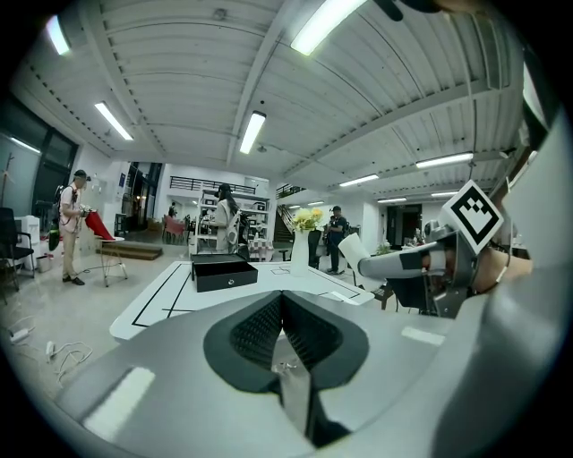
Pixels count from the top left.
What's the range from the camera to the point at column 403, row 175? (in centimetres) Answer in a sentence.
The distance from the camera to the point at column 403, row 175 is 317.4 centimetres.

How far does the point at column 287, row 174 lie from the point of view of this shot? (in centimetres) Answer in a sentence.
The estimated depth of the point at column 287, row 174 from the camera is 431.0 centimetres.

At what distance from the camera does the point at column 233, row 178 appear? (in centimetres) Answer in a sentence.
Measured from the camera, the point at column 233, row 178 is 509.4 centimetres away.

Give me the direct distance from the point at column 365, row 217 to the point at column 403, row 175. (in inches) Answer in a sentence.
The direct distance between the point at column 365, row 217 and the point at column 403, row 175 works out to 77.7 inches.

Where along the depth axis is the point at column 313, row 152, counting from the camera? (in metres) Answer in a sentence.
The point at column 313, row 152 sits 3.023 metres from the camera.

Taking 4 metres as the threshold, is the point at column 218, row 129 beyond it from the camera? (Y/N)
N

